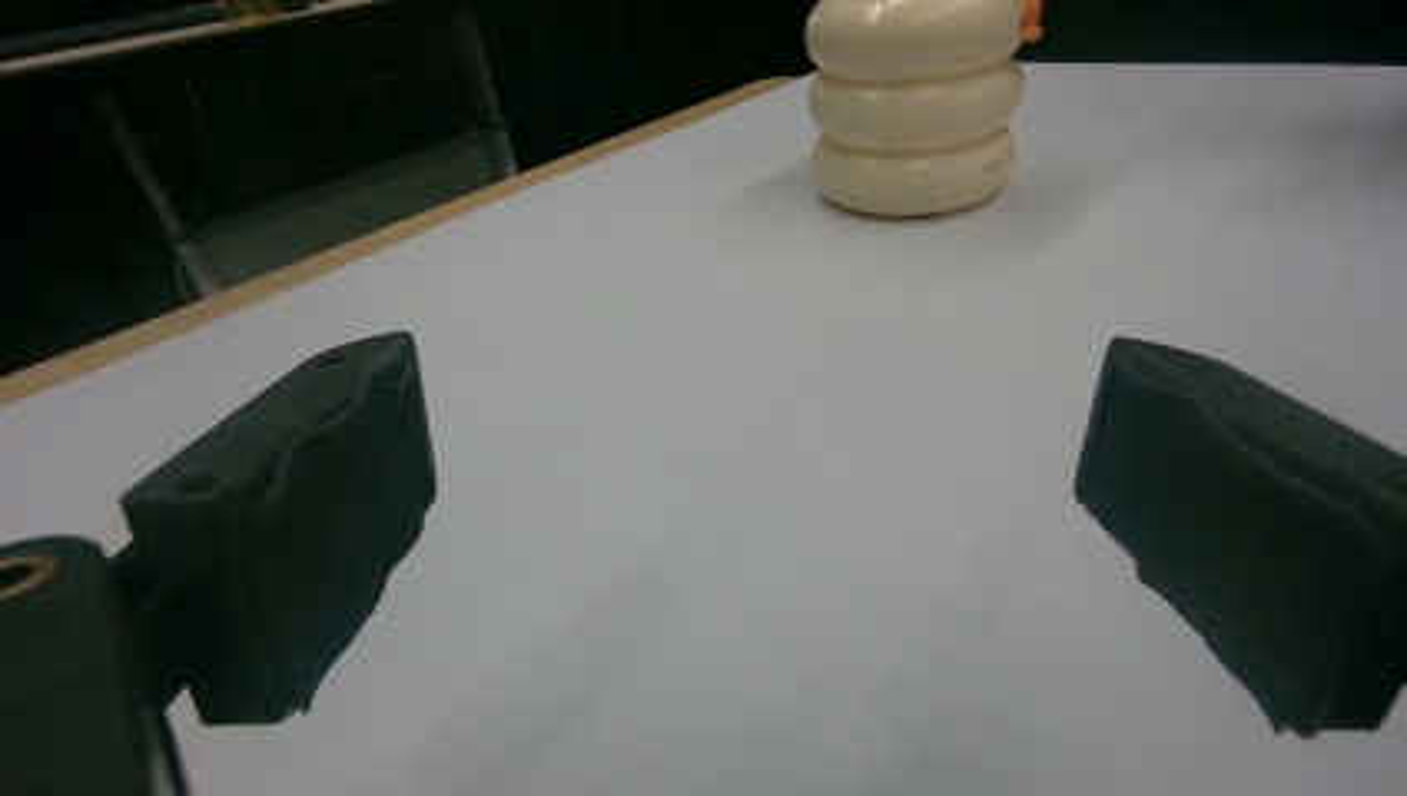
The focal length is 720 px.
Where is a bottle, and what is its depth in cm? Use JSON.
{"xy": [917, 87], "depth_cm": 32.7}
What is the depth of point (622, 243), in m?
0.391
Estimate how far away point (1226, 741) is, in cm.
13.9
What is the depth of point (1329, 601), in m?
0.063
